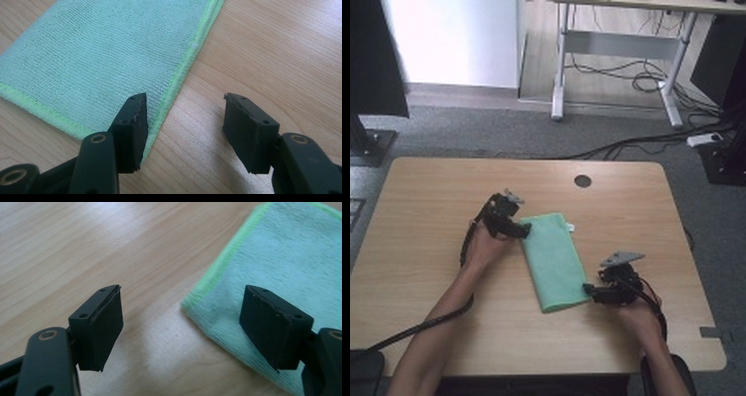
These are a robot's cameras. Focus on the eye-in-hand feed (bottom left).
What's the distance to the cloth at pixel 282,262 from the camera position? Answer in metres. Estimated at 0.124 metres.
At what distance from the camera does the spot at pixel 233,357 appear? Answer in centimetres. Somewhere near 10.2 centimetres.
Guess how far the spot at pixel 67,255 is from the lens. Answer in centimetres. 14.0 centimetres, roughly.
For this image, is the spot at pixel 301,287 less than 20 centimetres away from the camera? Yes.
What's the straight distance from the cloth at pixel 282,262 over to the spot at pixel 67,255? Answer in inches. Around 6.4 inches, point to point.
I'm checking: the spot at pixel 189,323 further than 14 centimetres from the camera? No.
